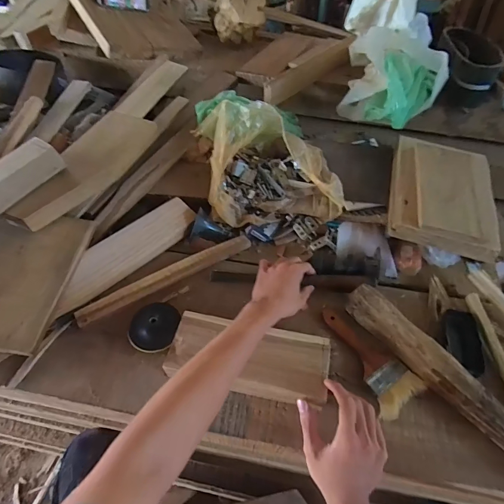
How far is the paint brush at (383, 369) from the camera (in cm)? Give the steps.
Edge pixels: (322, 309), (412, 397)
Actual span across the view ≈ 20.1 cm
Span in pixels = sqrt((412 - 322)^2 + (397 - 309)^2) = 126 px
Focal length ≈ 340 px
Depth = focal length * actual span / span in pixels = 340 * 20.1 / 126 = 54.2 cm
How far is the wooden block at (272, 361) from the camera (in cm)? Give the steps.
Edge pixels: (171, 344), (328, 374)
Actual span across the view ≈ 23.9 cm
Span in pixels = sqrt((328 - 171)^2 + (374 - 344)^2) = 160 px
Depth = focal length * actual span / span in pixels = 340 * 23.9 / 160 = 50.8 cm
